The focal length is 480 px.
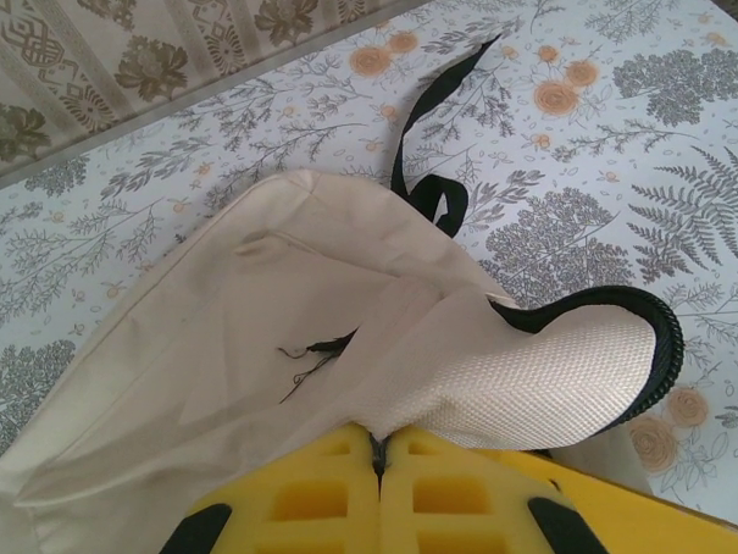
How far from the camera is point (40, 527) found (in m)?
0.30

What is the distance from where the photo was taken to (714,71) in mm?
445

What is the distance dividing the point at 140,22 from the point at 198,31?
0.165 feet

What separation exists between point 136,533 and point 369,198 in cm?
27.8

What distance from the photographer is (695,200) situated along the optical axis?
39.5cm

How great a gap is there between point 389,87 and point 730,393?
1.232 feet

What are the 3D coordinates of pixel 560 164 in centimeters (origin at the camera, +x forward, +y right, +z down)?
(41.3, 16.8, -9.9)

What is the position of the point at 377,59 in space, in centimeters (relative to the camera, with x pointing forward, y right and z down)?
(46.8, 0.8, -21.6)

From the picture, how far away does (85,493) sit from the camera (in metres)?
0.30

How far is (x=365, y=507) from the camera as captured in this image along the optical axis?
2.45 inches

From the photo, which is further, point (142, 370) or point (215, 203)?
point (215, 203)

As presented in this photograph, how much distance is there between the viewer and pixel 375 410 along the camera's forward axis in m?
0.09

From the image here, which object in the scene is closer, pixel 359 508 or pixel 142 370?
pixel 359 508

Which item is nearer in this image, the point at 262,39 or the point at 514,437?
the point at 514,437

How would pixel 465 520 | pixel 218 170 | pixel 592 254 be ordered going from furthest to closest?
pixel 218 170 → pixel 592 254 → pixel 465 520

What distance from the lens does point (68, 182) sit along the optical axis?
16.85 inches

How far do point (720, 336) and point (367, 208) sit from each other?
0.925 ft

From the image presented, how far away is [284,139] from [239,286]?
0.506 feet

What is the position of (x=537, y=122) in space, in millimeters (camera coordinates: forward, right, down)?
(431, 154, -141)

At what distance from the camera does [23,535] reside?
0.30 meters

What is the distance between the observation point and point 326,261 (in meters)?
0.36

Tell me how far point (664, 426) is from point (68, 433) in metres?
0.41

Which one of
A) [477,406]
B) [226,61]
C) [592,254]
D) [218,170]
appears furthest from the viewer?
[226,61]
